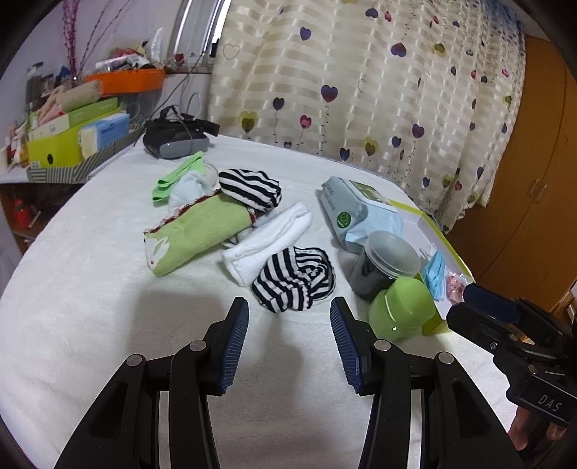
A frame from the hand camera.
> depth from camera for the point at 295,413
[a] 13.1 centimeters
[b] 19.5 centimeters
[a] 13.1 centimeters
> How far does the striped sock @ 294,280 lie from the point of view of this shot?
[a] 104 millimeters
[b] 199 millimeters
[b] 199 millimeters
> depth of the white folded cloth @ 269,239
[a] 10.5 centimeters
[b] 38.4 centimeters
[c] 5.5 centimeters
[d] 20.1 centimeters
[d] 20.1 centimeters
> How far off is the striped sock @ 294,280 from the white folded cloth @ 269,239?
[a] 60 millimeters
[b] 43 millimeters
[b] 43 millimeters
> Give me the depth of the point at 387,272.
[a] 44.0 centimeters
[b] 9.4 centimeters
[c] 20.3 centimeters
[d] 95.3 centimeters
[c] 20.3 centimeters
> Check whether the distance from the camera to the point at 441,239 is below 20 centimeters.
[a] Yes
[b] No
[b] No
